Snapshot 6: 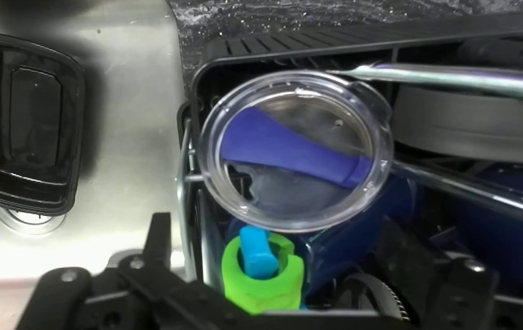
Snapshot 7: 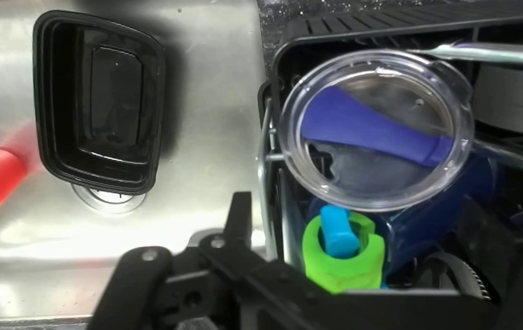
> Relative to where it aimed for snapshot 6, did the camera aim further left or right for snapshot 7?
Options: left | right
left
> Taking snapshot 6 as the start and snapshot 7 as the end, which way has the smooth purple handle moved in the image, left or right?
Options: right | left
right
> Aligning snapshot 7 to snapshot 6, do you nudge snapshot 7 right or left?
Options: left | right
left
